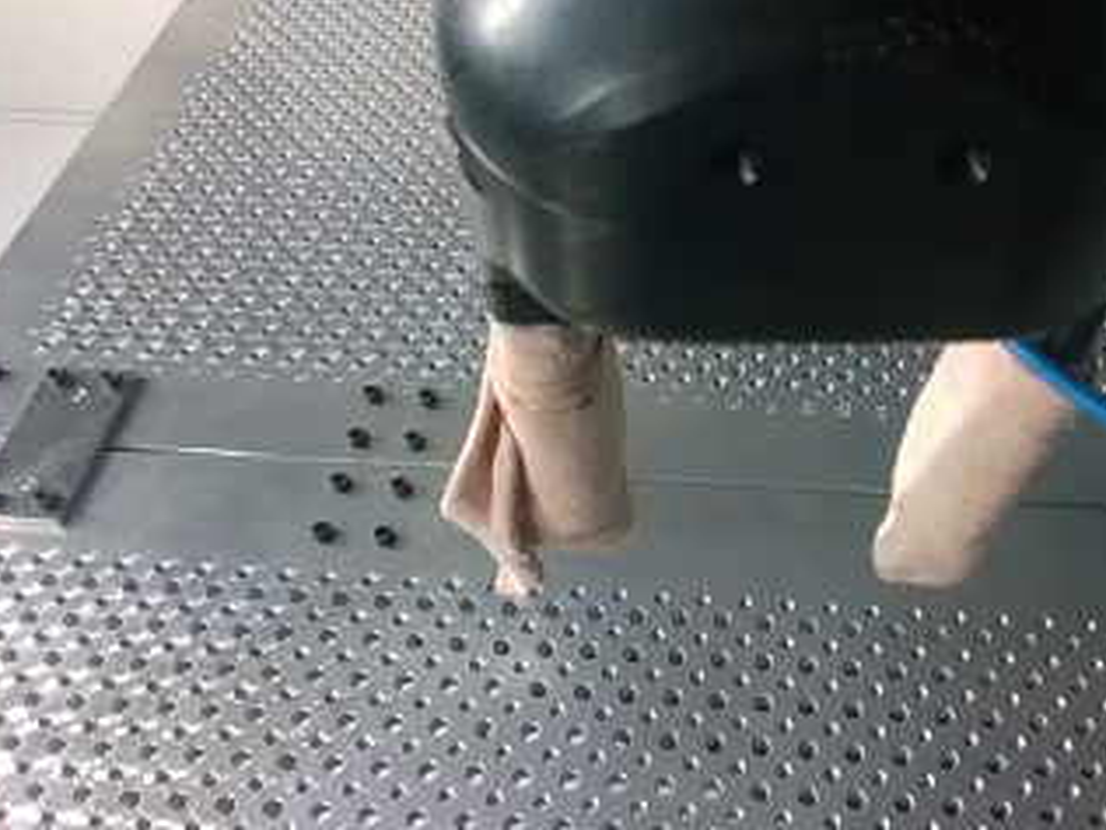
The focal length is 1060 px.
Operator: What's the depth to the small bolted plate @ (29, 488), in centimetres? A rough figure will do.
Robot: Around 53 centimetres
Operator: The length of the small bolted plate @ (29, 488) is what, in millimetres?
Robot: Around 99 millimetres
